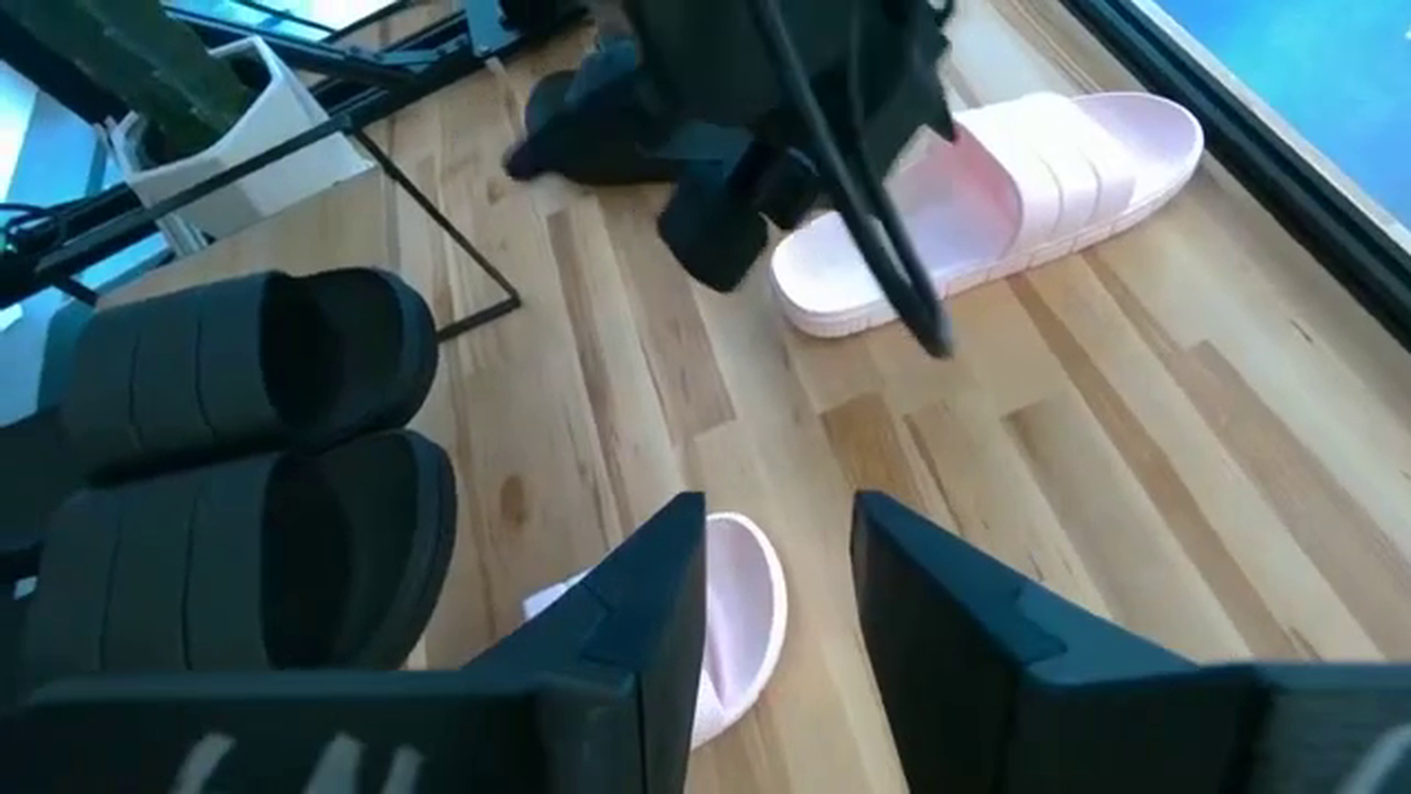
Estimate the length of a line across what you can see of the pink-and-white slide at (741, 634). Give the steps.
Real size ≈ 10.3 cm
Opposite edges: (736, 720), (750, 520)
Apparent size = sqrt((750 - 736)^2 + (720 - 520)^2) = 200 px
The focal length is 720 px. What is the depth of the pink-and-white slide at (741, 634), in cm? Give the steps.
Distance = focal length * real size / apparent size = 720 * 10.3 / 200 = 37.1 cm
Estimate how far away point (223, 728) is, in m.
0.04
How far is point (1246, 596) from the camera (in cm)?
32.5
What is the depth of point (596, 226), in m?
0.55
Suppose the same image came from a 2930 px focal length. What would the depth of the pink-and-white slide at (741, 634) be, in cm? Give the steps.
Distance = focal length * real size / apparent size = 2930 * 10.3 / 200 = 150.9 cm
